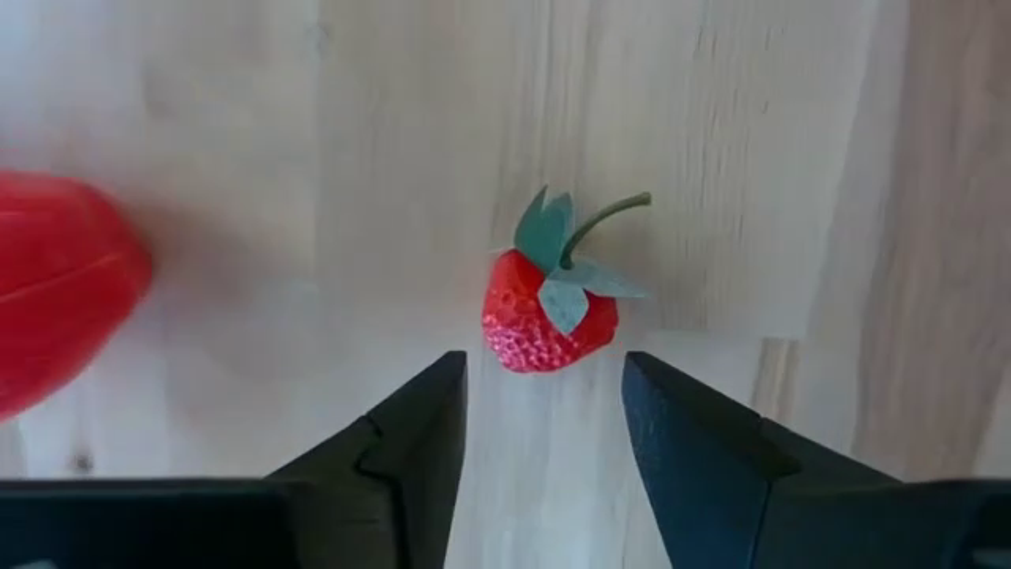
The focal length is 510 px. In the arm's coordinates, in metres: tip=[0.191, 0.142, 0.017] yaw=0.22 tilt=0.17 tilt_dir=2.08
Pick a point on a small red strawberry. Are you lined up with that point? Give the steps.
Small red strawberry: at (550, 308)
Spot straight below the gripper: (555, 363)
Error right in the picture ≈ -0.001 m
Error up in the picture ≈ 0.013 m
Picture right, in the arm's axes = (cos(yaw), sin(yaw)) = (cos(0.22), sin(0.22)) = (0.976, 0.218)
Picture up, in the arm's axes = (-sin(yaw), cos(yaw)) = (-0.218, 0.976)
Move = error right × picture right + error up × picture up = -0.001 × (0.976, 0.218) + 0.013 × (-0.218, 0.976) = (-0.004, 0.012) m
New position = tip + move = (0.191, 0.142) + (-0.004, 0.012) = (0.187, 0.154) m
Distance to move = √((-0.004)² + 0.012²) = 0.013 m
Lined up (within 0.02 m)? 0.013 < 0.02, so yes
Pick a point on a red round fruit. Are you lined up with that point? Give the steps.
Red round fruit: at (65, 293)
Spot straight below the gripper: (555, 363)
Error right in the picture ≈ -0.113 m
Error up in the picture ≈ 0.017 m
Picture right, in the arm's axes = (cos(yaw), sin(yaw)) = (cos(0.22), sin(0.22)) = (0.976, 0.218)
Picture up, in the arm's axes = (-sin(yaw), cos(yaw)) = (-0.218, 0.976)
Move = error right × picture right + error up × picture up = -0.113 × (0.976, 0.218) + 0.017 × (-0.218, 0.976) = (-0.114, -0.008) m
New position = tip + move = (0.191, 0.142) + (-0.114, -0.008) = (0.077, 0.134) m
Distance to move = √((-0.114)² + (-0.008)²) = 0.114 m
Lined up (within 0.02 m)? 0.114 ≥ 0.02, so no
